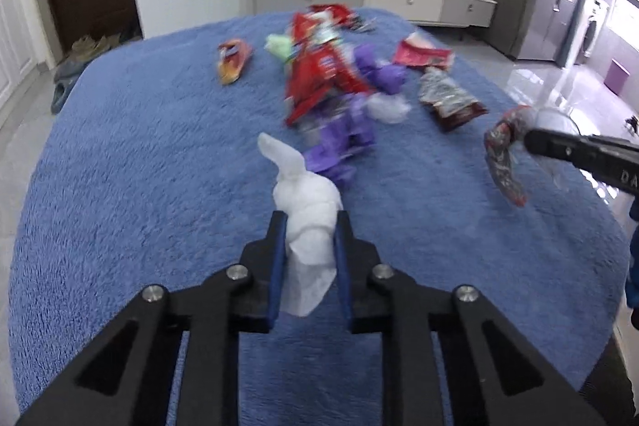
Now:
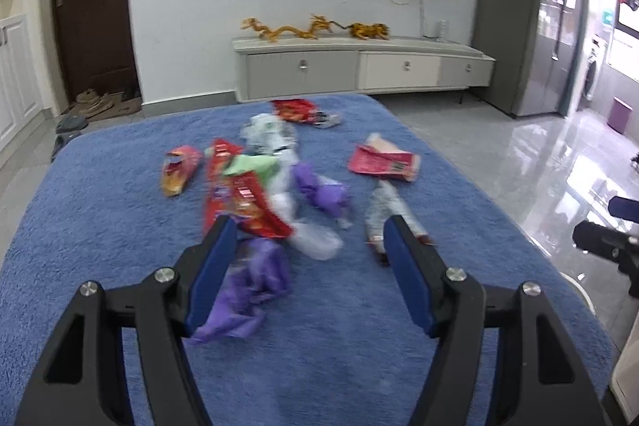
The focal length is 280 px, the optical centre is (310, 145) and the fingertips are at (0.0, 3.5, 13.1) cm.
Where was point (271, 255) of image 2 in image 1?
[364, 104]
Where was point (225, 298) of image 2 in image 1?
[323, 151]
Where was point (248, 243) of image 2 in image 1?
[340, 97]
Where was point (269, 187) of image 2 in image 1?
[344, 57]
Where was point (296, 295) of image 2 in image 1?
[379, 153]
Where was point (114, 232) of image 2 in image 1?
[169, 121]
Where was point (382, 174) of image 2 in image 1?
[424, 65]
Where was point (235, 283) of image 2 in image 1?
[335, 130]
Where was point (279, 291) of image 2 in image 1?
[369, 144]
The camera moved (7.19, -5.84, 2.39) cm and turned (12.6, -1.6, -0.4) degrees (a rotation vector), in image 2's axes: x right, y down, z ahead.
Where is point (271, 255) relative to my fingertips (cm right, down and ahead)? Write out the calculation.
Same point in image 1: (364, 104)
Lens distortion: small
Without the rotation = (364, 104) rotated by (-12.6, 1.6, 0.4) degrees = (372, 166)
Parallax in x = 372 - 271 = 101 px
Pixels from centre = 372 - 310 = 62 px
Depth = (focal length · move right - pixels from centre · move ahead) / parallax = (280 · 7.19 - 62 · 2.39) / 101 = (2013.2 - 148.18) / 101 = 1865.02 / 101 = 18.5 cm
Right of the camera ≈ -2.7 cm
Down from the camera ≈ 7.7 cm
Offset = (right, down, depth) - fingertips = (-2.7, 7.7, 18.5) - (0.0, 3.5, 13.1) = (-2.7, 4.2, 5.4) cm
Would the fingertips close on that exact spot? no
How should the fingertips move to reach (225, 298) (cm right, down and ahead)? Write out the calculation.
Same point in image 1: (323, 151)
Lens distortion: too large to triangulate
Estimated depth ≈ 16.2 cm
Right of the camera ≈ -5.8 cm
Down from the camera ≈ 10.3 cm
Offset = (right, down, depth) - fingertips = (-5.8, 10.3, 16.2) - (0.0, 3.5, 13.1) = (-5.8, 6.8, 3.1) cm
Would the fingertips close on that exact spot? no
